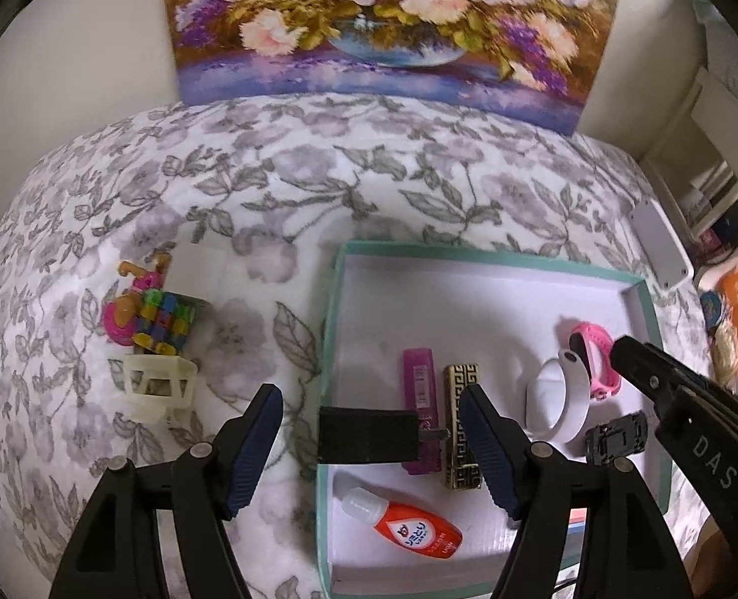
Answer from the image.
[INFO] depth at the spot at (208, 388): 18 cm
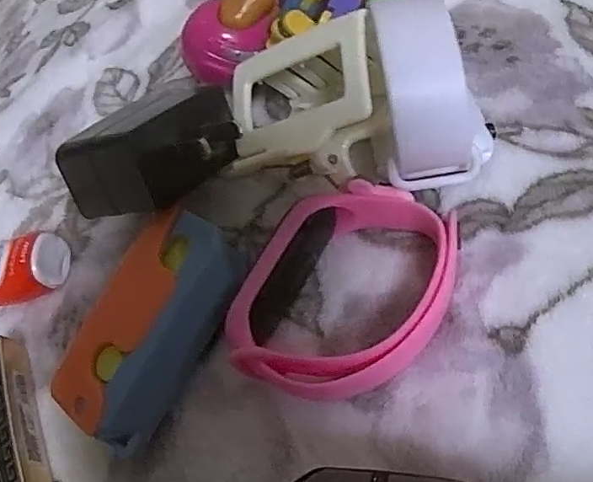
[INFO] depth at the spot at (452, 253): 12 cm
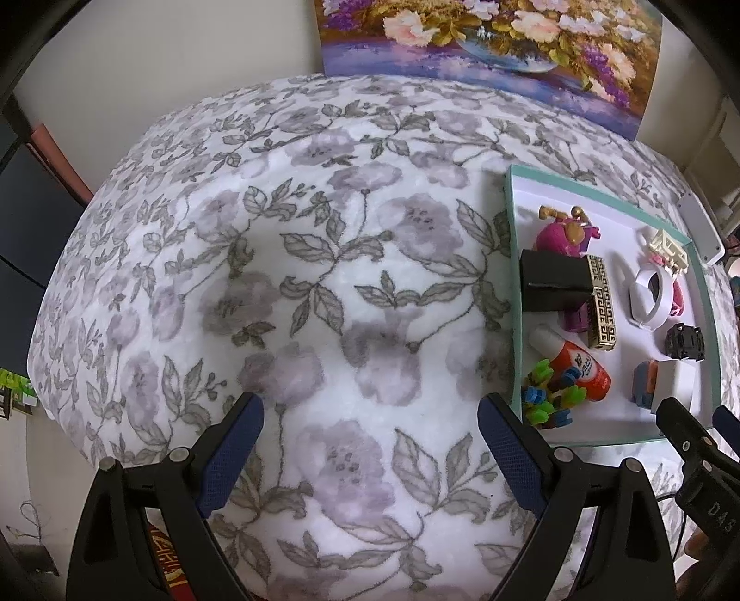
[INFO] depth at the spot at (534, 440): 7 cm
